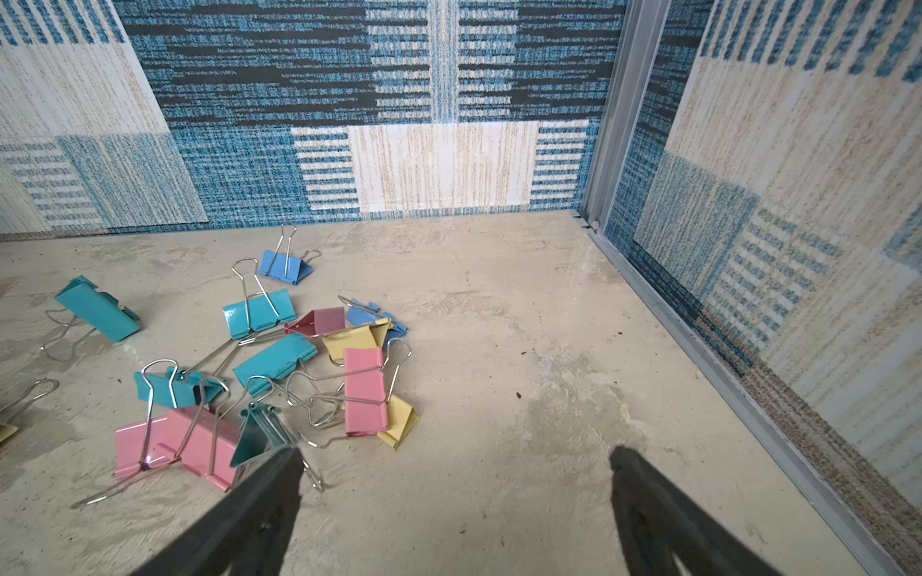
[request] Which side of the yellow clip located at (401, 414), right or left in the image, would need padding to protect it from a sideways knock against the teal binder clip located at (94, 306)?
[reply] left
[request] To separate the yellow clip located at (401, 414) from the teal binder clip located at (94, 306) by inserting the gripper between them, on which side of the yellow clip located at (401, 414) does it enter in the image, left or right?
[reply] left
